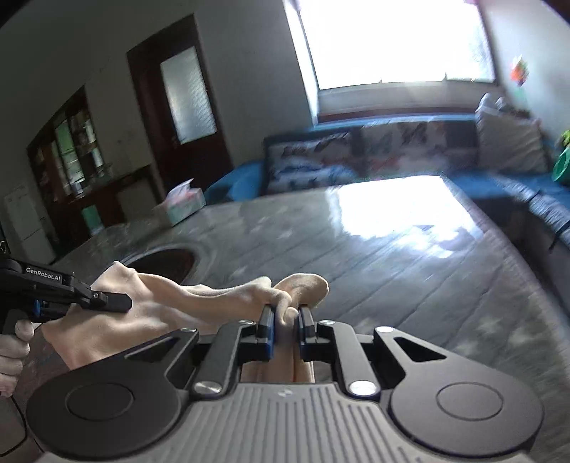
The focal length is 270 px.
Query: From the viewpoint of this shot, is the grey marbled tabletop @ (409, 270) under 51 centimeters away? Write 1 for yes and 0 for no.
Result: 1
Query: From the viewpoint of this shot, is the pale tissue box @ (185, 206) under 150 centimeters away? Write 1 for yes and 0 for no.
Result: 1
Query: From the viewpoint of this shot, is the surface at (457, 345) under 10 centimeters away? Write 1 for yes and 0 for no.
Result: 0
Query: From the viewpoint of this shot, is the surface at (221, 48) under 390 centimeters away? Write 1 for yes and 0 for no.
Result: 1
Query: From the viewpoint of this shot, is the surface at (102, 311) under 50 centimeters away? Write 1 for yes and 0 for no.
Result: 1
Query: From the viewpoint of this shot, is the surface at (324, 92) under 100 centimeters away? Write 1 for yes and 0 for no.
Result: 0
